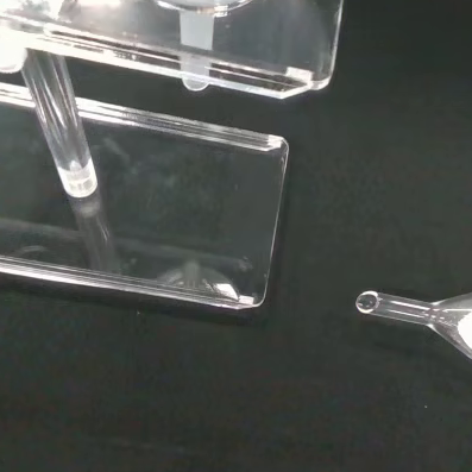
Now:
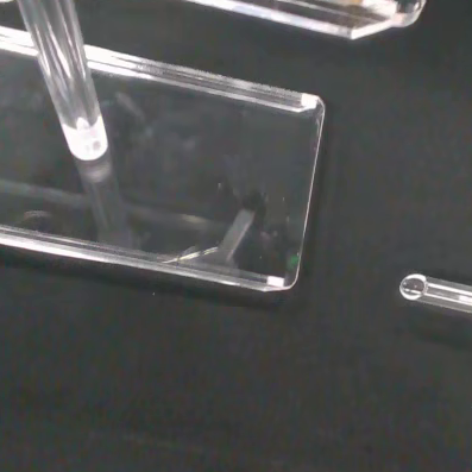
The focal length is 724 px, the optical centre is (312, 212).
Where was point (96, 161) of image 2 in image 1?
[88, 198]
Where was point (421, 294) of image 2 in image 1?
[374, 308]
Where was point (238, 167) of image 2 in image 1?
[212, 200]
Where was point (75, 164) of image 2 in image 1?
[69, 201]
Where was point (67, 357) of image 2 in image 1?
[62, 370]
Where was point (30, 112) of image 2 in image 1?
[28, 157]
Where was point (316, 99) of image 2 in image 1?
[281, 139]
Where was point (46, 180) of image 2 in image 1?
[43, 216]
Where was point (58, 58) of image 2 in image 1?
[54, 112]
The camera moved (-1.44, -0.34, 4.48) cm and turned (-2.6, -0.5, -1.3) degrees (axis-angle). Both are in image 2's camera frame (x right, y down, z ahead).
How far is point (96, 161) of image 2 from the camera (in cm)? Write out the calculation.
Same point in image 1: (88, 198)
Lens distortion: small
With the camera's turn undone = (88, 198) rotated by (2.6, 0.5, 1.3) degrees = (95, 160)
Parallax in x = 95 − 96 = -1 px, too small to triangulate
Depth ≈ 32.0 cm
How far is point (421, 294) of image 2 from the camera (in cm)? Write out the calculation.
Same point in image 1: (374, 308)
Lens distortion: small
With the camera's turn undone = (374, 308) rotated by (2.6, 0.5, 1.3) degrees = (378, 276)
Parallax in x = 378 − 421 = -43 px
Pixels from centre = 378 − 312 = 66 px
Depth = (focal length × move right − pixels from centre × move ahead) / parallax = (724 × (-1.44) − 66 × 4.48) / (-43) = (-1042.56 − 295.68) / (-43) = -1338.24 / (-43) = 31.1 cm
